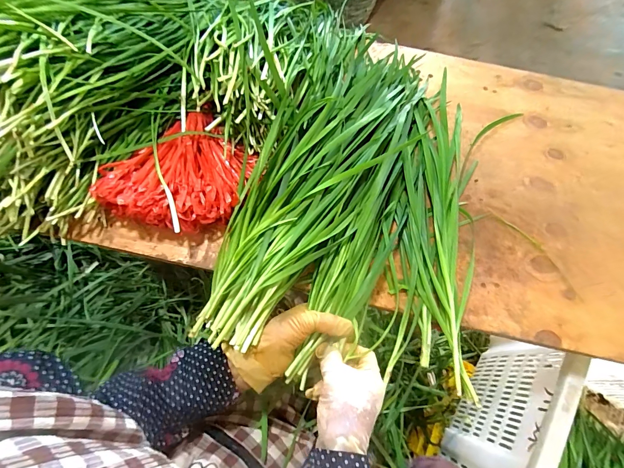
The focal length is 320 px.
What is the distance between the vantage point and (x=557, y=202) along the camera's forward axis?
47.2 centimetres

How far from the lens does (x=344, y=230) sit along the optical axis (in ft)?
1.29

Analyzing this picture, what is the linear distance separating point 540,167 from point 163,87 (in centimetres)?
57.3

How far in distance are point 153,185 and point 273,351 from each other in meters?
0.25

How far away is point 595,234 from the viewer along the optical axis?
45.6cm

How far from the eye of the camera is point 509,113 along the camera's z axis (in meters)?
0.53

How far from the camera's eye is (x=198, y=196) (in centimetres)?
39.5

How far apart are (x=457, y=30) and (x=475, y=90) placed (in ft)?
4.42

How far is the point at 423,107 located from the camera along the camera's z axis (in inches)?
20.25

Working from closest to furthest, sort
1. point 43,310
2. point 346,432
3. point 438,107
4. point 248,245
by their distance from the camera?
point 346,432 < point 248,245 < point 438,107 < point 43,310

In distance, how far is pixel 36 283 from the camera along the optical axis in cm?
66.3

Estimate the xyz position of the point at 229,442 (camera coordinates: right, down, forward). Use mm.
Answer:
(-100, 252, 391)

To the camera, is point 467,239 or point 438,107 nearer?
point 467,239

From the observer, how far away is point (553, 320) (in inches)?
16.07

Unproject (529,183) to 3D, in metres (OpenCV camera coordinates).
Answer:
(0.325, -0.075, 0.482)

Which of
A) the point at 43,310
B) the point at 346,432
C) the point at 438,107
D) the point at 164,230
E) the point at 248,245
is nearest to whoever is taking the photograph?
the point at 346,432

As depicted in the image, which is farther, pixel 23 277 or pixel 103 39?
pixel 23 277

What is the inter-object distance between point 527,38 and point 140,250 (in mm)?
1927

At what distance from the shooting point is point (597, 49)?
1526 mm

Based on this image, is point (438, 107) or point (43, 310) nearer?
point (438, 107)

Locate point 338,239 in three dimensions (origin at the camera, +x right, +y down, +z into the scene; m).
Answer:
(0.032, 0.006, 0.386)

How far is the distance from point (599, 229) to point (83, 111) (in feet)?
2.30

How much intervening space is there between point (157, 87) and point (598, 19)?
2.22m
